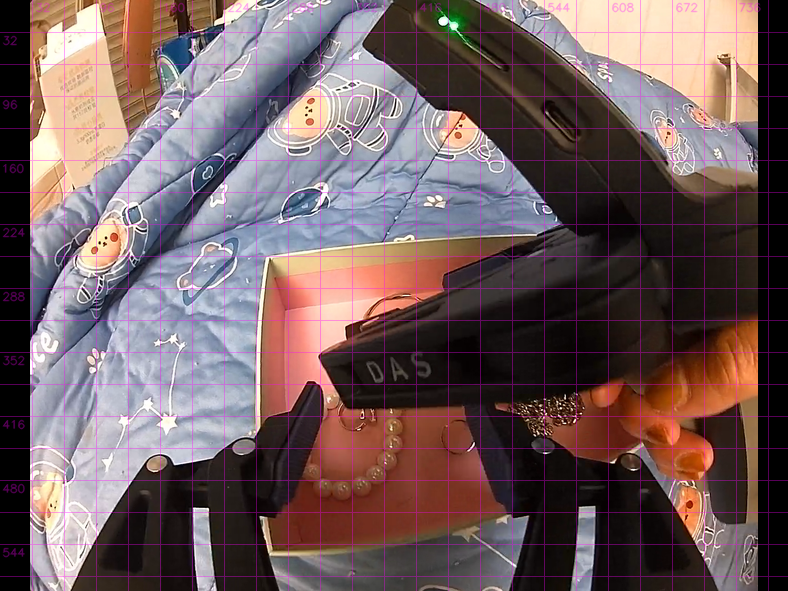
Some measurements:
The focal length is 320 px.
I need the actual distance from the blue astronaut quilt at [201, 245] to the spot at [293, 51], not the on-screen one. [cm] 20.3 cm
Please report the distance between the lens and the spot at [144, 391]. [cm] 14.4 cm
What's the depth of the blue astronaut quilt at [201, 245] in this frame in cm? 23.0 cm
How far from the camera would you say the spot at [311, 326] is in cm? 19.6 cm
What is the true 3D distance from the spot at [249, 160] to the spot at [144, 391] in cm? 19.8 cm
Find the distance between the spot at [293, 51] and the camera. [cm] 22.2 cm
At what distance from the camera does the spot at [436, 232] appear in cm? 25.6 cm
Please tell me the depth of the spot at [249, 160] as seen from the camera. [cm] 23.2 cm
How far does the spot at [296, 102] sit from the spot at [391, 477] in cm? 29.1 cm
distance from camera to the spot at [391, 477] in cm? 14.0 cm
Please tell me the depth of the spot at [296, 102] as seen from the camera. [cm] 23.1 cm
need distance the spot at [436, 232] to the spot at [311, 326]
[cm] 12.8 cm
